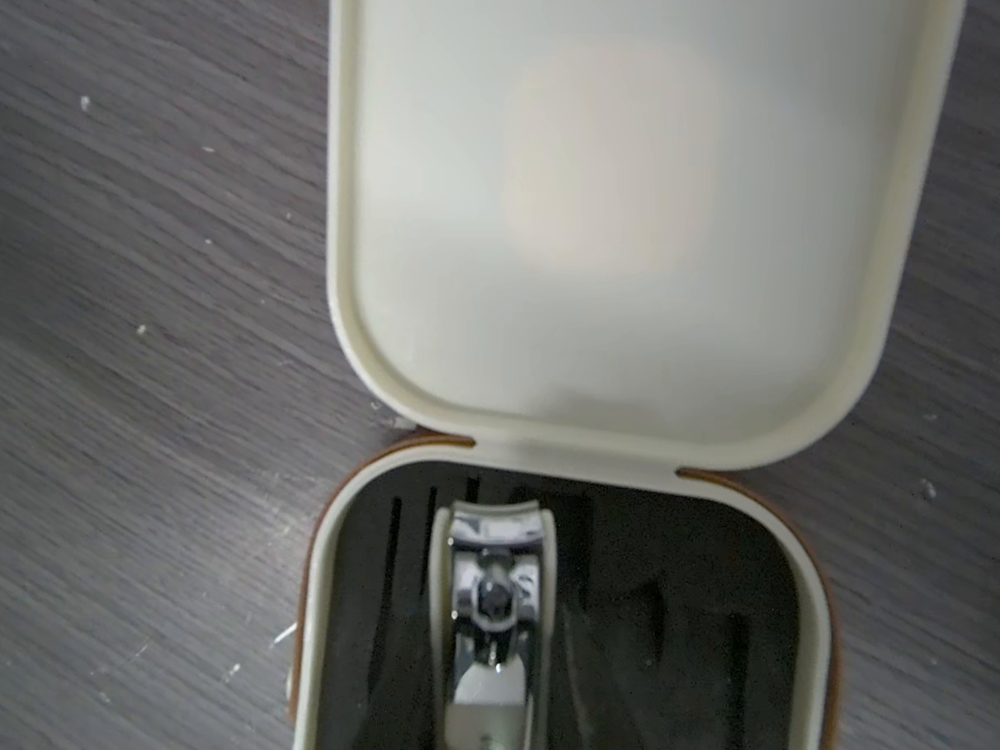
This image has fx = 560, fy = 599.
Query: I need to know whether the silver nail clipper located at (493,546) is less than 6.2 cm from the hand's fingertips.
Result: yes
